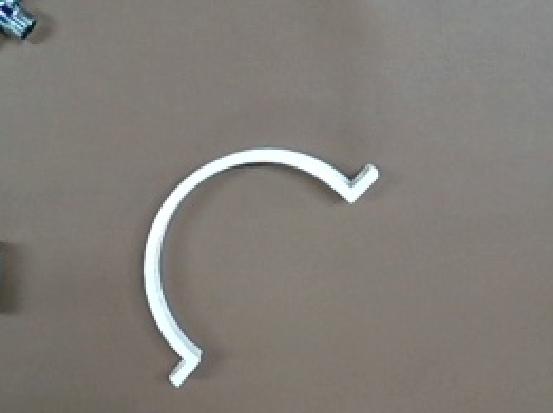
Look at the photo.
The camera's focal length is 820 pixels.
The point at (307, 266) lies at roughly 559 mm from the camera.
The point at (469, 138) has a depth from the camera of 550 mm.
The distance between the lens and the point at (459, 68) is 545 mm.
